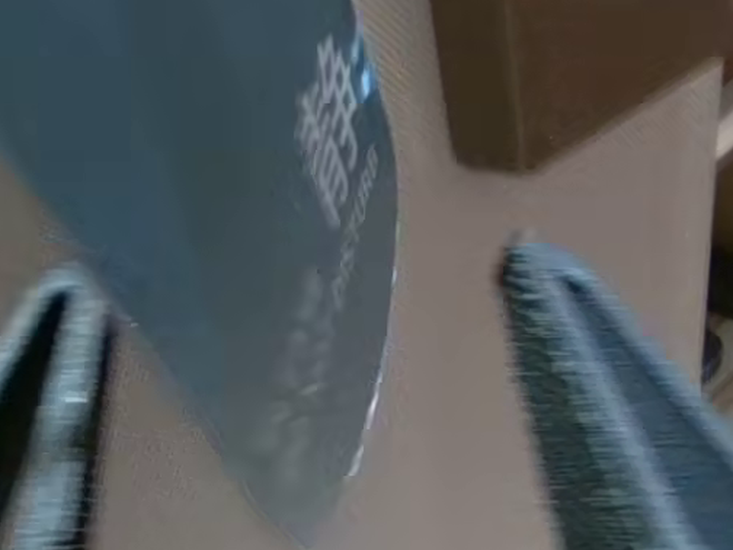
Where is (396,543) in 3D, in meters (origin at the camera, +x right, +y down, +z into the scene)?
(0.010, 0.092, 0.327)

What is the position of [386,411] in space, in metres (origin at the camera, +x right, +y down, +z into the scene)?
(0.005, 0.040, 0.284)

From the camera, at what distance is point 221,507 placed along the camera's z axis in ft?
0.867

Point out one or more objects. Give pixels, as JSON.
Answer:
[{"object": "sign", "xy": [165, 112]}]

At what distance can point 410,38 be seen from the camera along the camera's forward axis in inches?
8.37

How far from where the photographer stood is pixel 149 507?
246 mm

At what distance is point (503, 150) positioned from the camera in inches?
8.95

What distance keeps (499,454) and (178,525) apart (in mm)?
130

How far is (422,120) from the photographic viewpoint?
0.748 ft

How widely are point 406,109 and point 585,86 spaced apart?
1.63 inches

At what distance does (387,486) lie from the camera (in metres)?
0.306

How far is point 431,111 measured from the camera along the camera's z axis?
22.8cm

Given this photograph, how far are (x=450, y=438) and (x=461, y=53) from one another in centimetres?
14.3

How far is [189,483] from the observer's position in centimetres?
25.2
